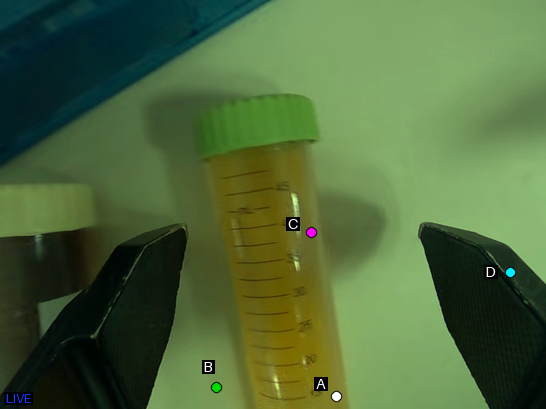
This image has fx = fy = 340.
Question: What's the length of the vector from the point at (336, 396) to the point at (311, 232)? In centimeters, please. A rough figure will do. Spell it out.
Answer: Five centimetres

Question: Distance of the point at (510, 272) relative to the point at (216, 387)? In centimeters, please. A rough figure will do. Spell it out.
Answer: Ten centimetres

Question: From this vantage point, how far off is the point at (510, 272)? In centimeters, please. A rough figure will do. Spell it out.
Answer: Seven centimetres

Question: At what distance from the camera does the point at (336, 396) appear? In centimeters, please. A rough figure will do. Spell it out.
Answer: Ten centimetres

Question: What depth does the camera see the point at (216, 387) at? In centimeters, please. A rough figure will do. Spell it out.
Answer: Eleven centimetres

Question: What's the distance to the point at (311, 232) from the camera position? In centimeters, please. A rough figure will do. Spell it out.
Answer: Ten centimetres

